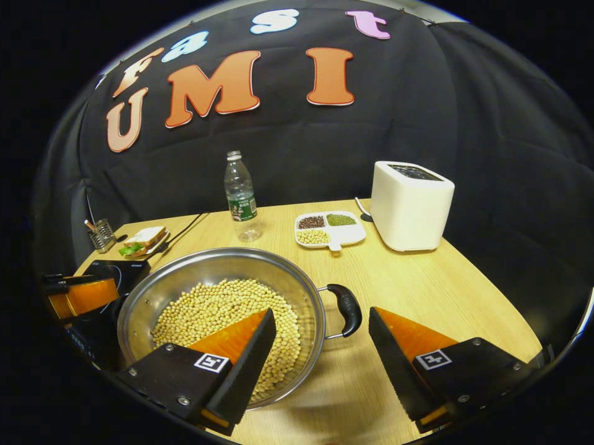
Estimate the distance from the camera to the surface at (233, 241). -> Approx. 45.3 cm.
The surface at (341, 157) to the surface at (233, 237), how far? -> Approx. 43.8 cm.
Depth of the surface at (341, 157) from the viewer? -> Approx. 61.3 cm.
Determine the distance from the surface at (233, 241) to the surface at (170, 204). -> Approx. 45.0 cm.
